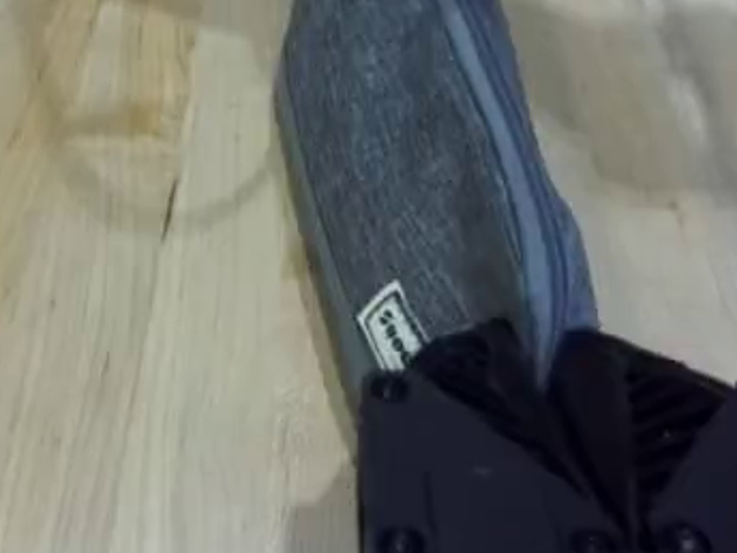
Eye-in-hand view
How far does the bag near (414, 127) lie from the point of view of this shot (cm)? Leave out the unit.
23.5
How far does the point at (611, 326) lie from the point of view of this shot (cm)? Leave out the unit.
29.8
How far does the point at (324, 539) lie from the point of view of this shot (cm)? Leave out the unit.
23.8
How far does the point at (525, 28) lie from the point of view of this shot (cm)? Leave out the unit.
39.3
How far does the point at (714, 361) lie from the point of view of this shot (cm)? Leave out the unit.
29.8
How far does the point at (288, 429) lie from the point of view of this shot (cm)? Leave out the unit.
25.6
